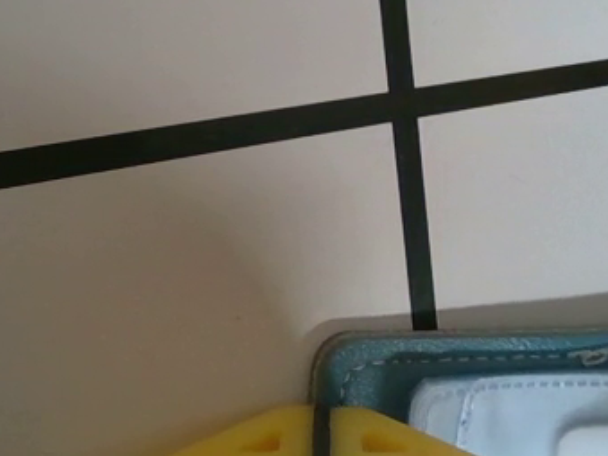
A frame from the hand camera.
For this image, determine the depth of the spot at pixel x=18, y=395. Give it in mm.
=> 82 mm
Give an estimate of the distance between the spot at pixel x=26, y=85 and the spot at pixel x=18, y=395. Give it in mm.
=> 35 mm
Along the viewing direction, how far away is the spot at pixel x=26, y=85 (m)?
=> 0.076 m
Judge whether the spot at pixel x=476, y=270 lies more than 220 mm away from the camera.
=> no
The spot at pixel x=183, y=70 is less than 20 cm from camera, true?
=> yes
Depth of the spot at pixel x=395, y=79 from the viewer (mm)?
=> 92 mm
